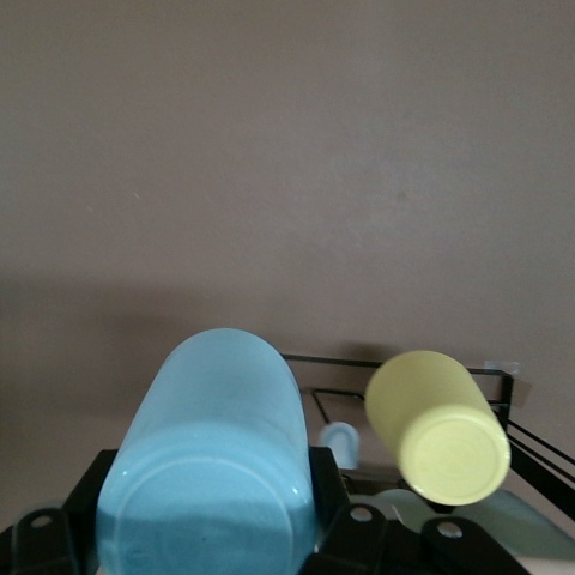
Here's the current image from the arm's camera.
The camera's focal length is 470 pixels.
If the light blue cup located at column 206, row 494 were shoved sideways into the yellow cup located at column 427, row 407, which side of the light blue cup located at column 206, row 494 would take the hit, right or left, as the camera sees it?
right

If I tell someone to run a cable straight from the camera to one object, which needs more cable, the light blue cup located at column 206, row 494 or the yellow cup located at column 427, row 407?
the yellow cup

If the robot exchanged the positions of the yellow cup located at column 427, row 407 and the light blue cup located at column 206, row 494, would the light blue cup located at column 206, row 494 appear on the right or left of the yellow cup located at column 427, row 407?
right

